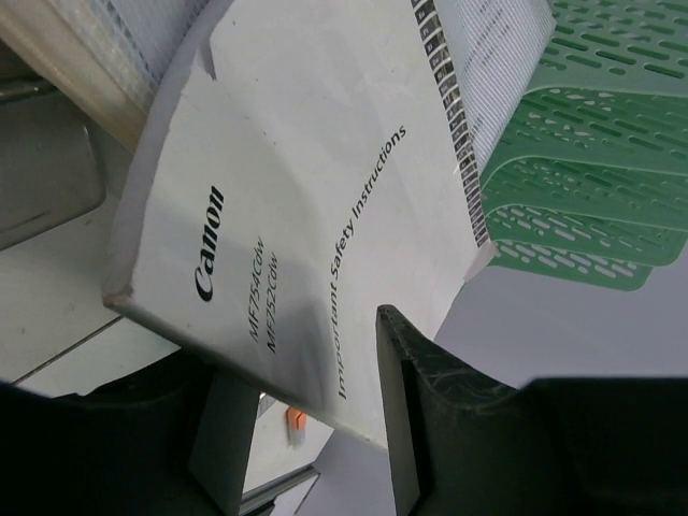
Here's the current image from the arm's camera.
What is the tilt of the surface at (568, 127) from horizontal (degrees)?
85
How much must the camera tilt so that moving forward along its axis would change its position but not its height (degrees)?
23
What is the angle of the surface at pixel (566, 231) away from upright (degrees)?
2
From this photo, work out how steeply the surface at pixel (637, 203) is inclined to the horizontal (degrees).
89
